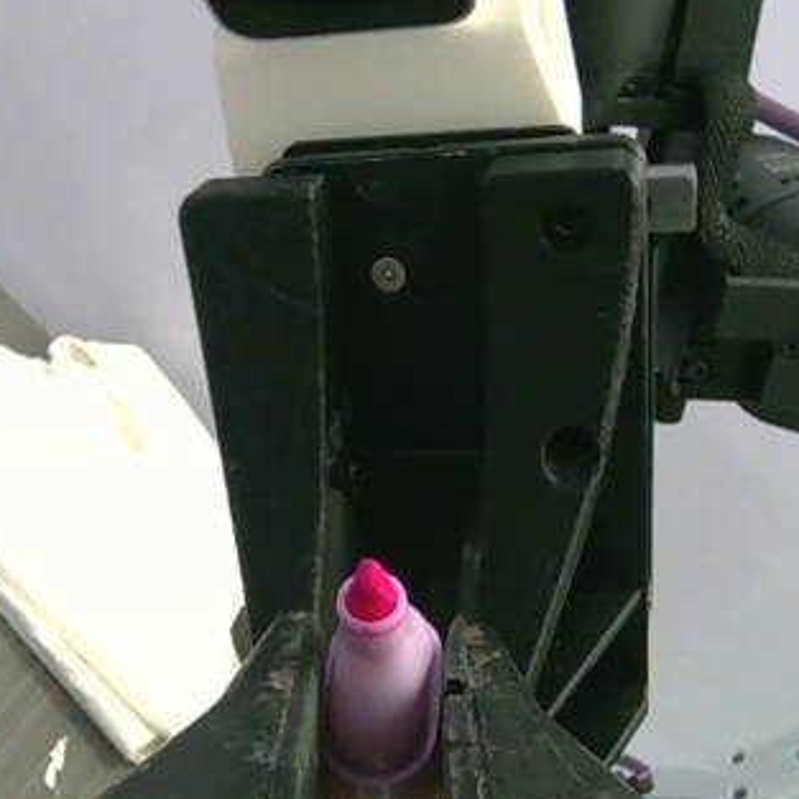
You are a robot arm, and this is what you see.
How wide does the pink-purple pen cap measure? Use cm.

Approximately 1.3 centimetres.

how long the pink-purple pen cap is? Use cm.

Approximately 2.4 centimetres.

